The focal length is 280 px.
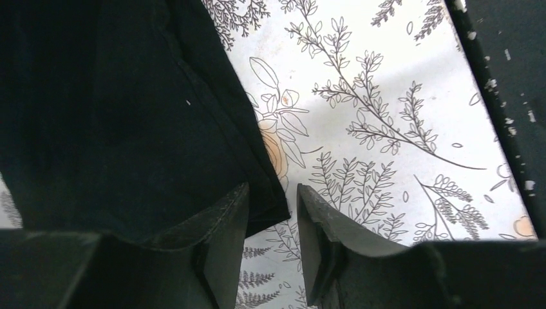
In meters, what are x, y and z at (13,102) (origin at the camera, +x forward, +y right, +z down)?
(0.176, -0.167, -0.036)

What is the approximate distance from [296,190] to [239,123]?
0.048 meters

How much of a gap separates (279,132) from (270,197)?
3.7cm

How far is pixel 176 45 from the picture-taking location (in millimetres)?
146

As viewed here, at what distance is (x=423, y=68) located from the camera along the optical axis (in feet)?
0.409

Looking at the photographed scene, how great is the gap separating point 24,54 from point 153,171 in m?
0.107

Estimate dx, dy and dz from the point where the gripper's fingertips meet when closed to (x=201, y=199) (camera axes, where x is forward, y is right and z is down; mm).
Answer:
(14, -40, 6)

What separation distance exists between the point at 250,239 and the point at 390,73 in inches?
4.71

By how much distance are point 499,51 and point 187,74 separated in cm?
14.5

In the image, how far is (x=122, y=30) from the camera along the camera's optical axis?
15.0 cm

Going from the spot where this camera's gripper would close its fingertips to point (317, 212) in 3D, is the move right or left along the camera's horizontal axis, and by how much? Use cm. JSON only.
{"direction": "right", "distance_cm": 1.8}

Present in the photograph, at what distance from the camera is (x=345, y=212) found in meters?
0.150

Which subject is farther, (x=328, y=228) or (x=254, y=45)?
(x=254, y=45)

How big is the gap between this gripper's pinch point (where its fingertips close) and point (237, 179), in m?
0.021

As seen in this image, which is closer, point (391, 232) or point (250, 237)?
point (391, 232)

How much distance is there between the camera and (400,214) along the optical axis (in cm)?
14.2

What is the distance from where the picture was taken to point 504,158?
12.5cm

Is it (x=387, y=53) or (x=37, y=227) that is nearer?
(x=387, y=53)

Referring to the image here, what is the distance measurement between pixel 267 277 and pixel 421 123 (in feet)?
0.409

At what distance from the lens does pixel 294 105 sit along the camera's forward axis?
0.471 feet

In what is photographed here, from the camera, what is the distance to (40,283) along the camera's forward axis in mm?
31

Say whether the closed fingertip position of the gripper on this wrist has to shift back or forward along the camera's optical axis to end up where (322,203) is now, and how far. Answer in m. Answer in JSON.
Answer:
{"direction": "back", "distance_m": 0.038}

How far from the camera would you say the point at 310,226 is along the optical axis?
0.092 metres

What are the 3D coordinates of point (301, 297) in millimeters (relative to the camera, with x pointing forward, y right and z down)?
(170, 17, 86)

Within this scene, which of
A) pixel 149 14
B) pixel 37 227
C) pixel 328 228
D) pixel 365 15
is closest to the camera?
pixel 328 228

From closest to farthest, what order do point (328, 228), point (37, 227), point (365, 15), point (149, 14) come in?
1. point (328, 228)
2. point (365, 15)
3. point (149, 14)
4. point (37, 227)

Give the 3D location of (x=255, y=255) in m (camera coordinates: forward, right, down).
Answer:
(0.171, -0.011, 0.061)
